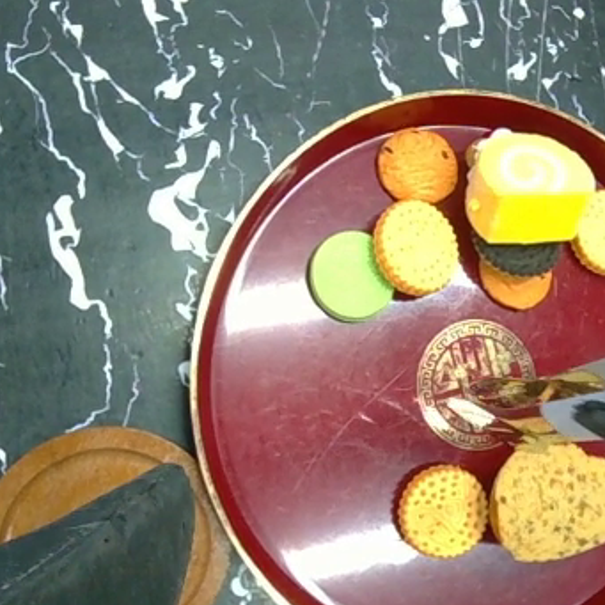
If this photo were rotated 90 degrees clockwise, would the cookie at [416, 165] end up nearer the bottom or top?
Bottom.

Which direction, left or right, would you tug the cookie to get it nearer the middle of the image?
Left.

